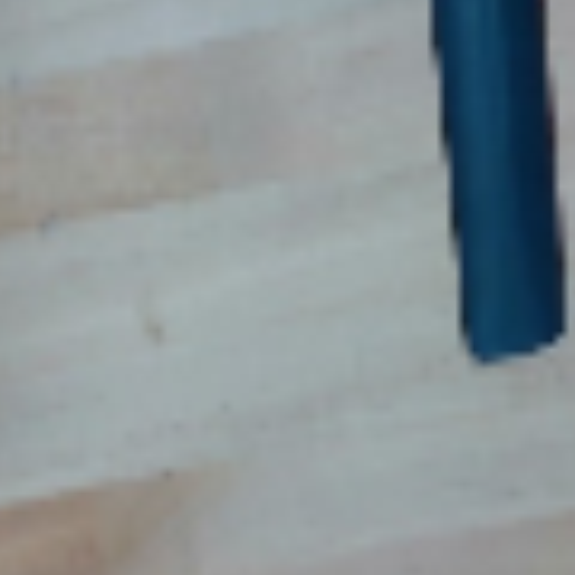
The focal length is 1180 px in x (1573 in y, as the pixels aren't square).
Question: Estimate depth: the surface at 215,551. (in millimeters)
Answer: 402

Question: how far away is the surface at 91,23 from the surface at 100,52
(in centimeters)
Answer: 0.7

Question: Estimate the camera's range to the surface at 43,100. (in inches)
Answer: 13.8

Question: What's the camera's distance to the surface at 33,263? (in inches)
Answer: 14.5

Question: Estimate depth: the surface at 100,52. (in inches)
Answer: 13.5

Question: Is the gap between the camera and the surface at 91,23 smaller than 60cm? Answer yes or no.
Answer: Yes

